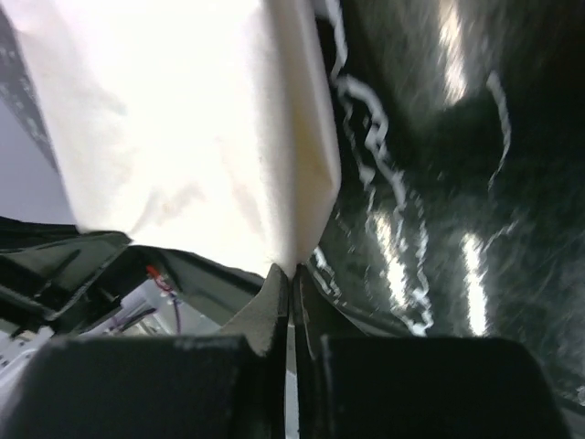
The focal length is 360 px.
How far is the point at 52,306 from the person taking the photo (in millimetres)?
269

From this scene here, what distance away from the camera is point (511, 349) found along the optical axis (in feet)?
0.110

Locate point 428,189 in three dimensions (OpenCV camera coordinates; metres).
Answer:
(0.050, -0.013, 0.137)

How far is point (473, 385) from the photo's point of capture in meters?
0.031

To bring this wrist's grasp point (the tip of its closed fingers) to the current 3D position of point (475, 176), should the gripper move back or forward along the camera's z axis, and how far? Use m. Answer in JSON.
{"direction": "back", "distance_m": 0.029}

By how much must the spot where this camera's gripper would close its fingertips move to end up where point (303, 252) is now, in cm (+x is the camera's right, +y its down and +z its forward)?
(0.5, -0.7, 0.0)

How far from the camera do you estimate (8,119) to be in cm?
63.8

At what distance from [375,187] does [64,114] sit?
22.8 cm

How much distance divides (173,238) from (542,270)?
21.6 cm

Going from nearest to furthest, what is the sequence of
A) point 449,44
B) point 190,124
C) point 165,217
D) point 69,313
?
point 449,44
point 190,124
point 165,217
point 69,313

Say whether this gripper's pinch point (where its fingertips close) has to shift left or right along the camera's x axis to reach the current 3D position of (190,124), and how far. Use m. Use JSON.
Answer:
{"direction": "left", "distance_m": 0.057}

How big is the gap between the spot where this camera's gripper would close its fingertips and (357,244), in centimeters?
5.1

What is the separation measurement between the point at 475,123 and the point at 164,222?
0.678 ft

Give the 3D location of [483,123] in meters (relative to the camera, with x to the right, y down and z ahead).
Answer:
(0.057, -0.030, 0.109)

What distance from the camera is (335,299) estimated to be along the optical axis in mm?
238

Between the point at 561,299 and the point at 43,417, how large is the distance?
0.151m

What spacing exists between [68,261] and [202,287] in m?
0.191

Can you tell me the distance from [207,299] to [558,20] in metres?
0.436

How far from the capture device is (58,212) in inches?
28.76

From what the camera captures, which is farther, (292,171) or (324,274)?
(324,274)

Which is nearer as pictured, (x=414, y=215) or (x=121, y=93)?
(x=414, y=215)

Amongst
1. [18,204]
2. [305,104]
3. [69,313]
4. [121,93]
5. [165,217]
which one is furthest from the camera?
[18,204]

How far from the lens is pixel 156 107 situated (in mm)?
210

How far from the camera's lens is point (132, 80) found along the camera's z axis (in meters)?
0.211

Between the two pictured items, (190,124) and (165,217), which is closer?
(190,124)

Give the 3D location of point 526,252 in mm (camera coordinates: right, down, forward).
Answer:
(81, 10, 124)

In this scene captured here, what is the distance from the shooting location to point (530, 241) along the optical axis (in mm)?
121
